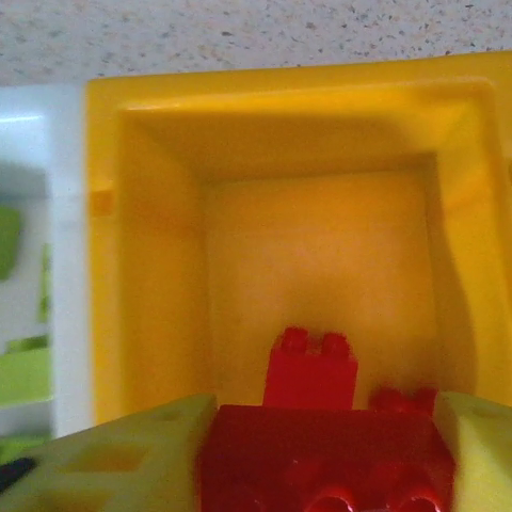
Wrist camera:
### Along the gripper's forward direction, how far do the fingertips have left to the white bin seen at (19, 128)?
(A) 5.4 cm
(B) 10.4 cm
A

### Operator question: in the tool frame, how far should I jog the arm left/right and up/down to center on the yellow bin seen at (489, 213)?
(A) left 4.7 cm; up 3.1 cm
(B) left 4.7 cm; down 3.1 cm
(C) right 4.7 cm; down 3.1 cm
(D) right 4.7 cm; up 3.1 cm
D

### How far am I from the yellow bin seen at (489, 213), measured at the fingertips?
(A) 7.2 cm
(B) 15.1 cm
A

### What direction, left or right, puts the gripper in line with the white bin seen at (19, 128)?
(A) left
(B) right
A

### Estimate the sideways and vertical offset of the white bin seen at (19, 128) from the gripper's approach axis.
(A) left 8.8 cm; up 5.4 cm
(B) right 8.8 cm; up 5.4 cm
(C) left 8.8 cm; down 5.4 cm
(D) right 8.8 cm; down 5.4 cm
A

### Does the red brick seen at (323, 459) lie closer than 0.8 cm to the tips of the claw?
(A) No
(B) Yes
A

